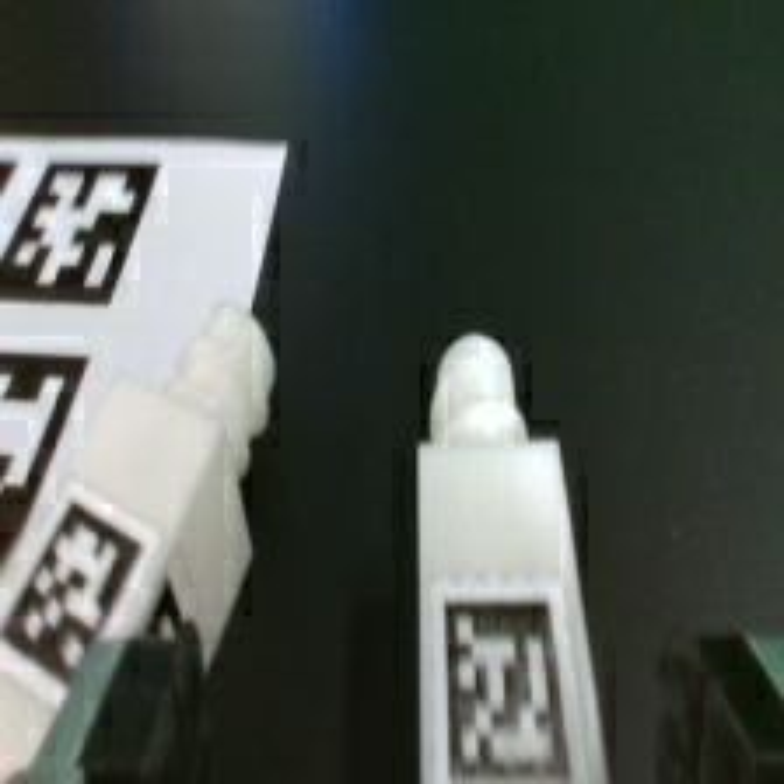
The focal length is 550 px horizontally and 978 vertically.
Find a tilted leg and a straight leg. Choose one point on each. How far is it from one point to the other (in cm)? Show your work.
Tilted leg: pixel (159, 526), depth ≈ 11.4 cm
Straight leg: pixel (491, 579), depth ≈ 10.6 cm
Offset in the image plane ≈ 6.7 cm
Depth offset = 11.4 - 10.6 = 0.8 cm
Total distance = sqrt(offset in the image plane^2 + depth offset^2) = sqrt(6.7^2 + 0.8^2) = 6.7 cm
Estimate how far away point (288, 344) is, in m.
0.178
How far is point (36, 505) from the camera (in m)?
0.155
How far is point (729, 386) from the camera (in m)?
0.165
